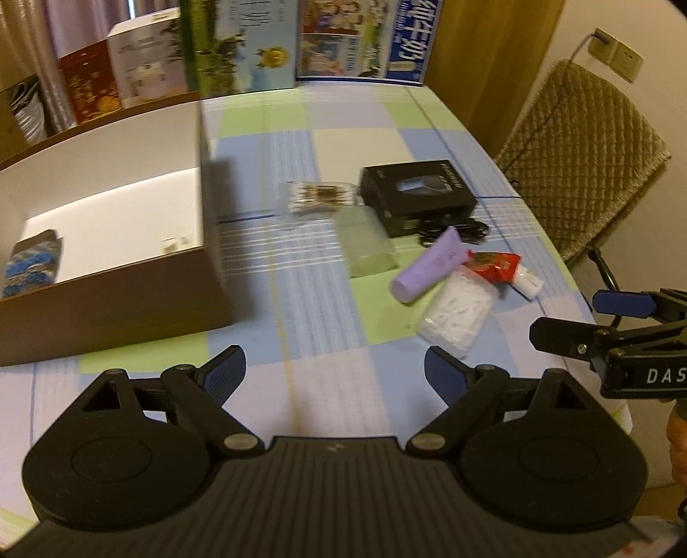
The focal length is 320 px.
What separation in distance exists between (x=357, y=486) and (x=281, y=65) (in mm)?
615

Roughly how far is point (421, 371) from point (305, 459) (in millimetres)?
243

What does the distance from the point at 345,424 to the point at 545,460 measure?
0.220 metres

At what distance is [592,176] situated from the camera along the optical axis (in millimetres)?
581

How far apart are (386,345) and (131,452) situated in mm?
257

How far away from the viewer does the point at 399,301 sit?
0.314 m

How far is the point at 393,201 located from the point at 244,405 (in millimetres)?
247

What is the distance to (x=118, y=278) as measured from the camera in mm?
178

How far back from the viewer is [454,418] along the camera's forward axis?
6.6 centimetres

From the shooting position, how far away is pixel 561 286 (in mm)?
344

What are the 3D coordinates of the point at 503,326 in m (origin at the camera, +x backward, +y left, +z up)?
(-0.306, -0.180, -0.058)

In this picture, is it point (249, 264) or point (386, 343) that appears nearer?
point (386, 343)

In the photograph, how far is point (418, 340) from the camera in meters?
0.292

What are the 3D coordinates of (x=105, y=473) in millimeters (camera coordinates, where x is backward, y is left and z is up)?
(-39, 43, -37)

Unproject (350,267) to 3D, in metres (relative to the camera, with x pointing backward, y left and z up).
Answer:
(-0.331, -0.015, 0.005)

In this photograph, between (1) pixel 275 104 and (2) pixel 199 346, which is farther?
(1) pixel 275 104

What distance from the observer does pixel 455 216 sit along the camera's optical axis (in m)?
0.360

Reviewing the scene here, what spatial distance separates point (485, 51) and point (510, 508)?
3.091ft

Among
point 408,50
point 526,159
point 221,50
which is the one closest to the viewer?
point 221,50

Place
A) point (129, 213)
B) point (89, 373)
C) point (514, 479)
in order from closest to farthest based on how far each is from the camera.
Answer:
point (514, 479) → point (89, 373) → point (129, 213)

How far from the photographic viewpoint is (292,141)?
442mm

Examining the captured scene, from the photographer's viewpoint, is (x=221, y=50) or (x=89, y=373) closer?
(x=89, y=373)

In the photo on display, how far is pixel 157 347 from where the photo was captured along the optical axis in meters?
0.260
